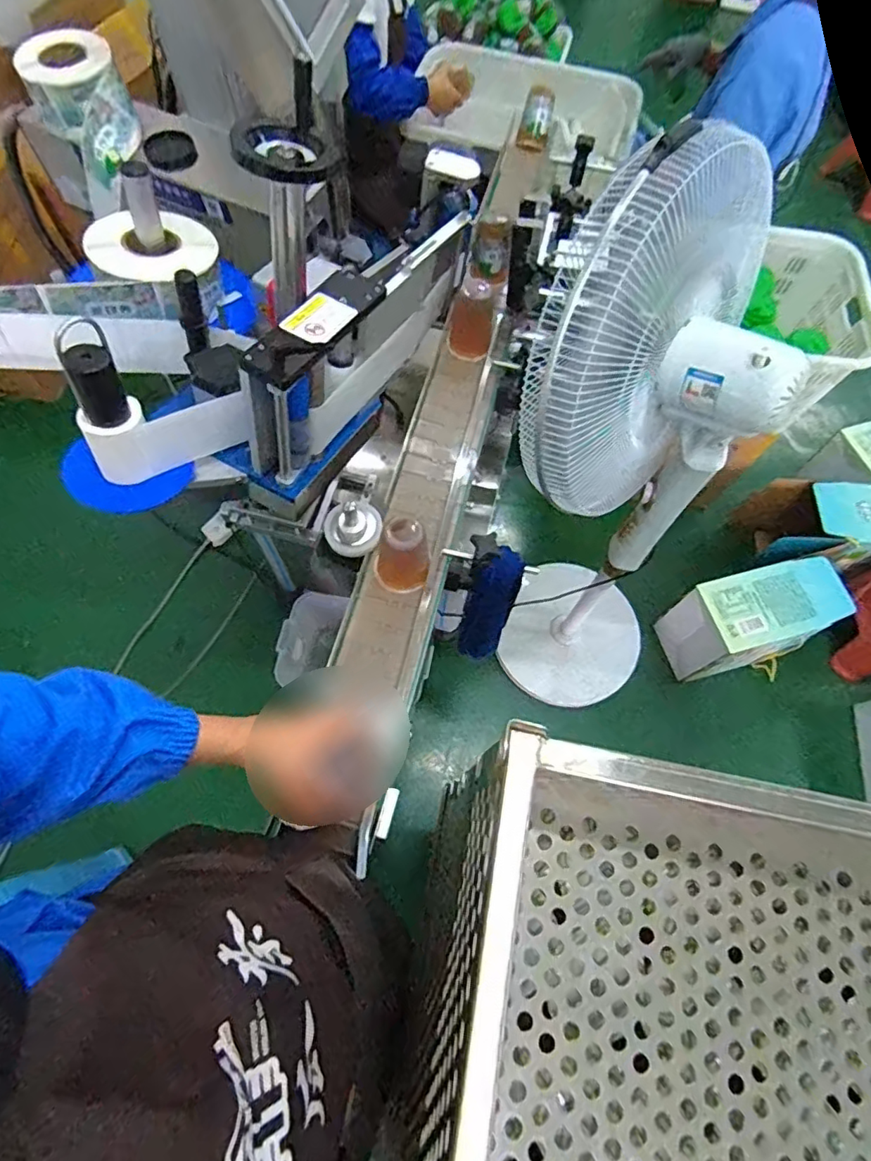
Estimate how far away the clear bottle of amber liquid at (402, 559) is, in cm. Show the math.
Edges: (402, 518), (402, 592)
Real size ≈ 10.8 cm
Apparent size = 592 - 518 = 74 px
Focal length ≈ 560 px
Depth = focal length * real size / apparent size = 560 * 10.8 / 74 = 81.7 cm
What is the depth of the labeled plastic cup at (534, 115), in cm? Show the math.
Edges: (544, 86), (528, 151)
Real size ≈ 15.3 cm
Apparent size = sqrt((544 - 528)^2 + (151 - 86)^2) = 67 px
Depth = focal length * real size / apparent size = 560 * 15.3 / 67 = 127.9 cm
